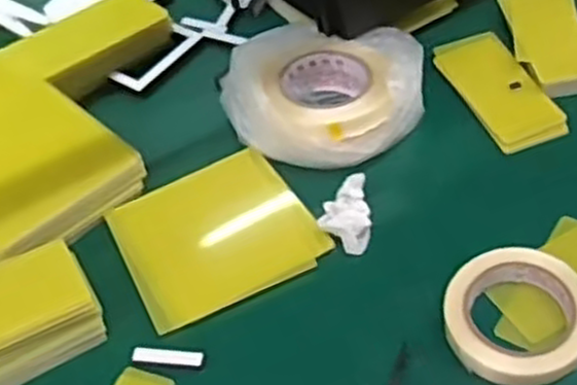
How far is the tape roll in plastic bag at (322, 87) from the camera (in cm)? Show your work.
Edge pixels: (219, 96), (423, 96)
Physical size ≈ 18.8 cm
Apparent size = 423 − 219 = 204 px
Focal length ≈ 760 px
Distance from the camera = focal length × physical size ÷ apparent size = 760 × 18.8 ÷ 204 = 70.0 cm
